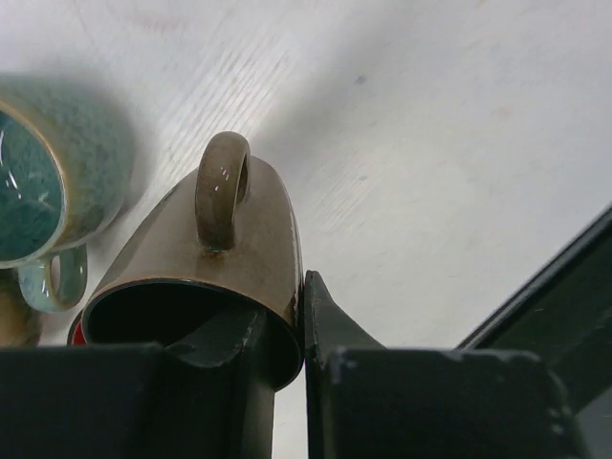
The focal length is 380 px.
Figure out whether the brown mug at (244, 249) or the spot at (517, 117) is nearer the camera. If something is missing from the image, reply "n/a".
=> Pretty sure it's the brown mug at (244, 249).
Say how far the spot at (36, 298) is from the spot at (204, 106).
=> I get 16.0 centimetres.
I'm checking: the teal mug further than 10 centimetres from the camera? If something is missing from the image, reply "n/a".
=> Yes
